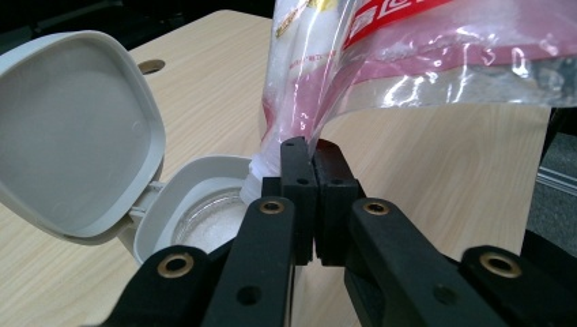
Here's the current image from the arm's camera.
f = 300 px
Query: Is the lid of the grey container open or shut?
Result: It is open.
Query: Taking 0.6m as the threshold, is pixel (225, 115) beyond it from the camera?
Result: No
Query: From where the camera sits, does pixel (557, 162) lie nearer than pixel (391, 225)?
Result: No
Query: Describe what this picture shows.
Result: A black gripper holds a clear plastic bag with pink and red printing beside a grey lidded container on a light wooden table.
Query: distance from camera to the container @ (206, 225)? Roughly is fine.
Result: Its depth is about 0.17m.
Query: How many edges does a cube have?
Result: A cube has twelve edges.
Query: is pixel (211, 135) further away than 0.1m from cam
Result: Yes
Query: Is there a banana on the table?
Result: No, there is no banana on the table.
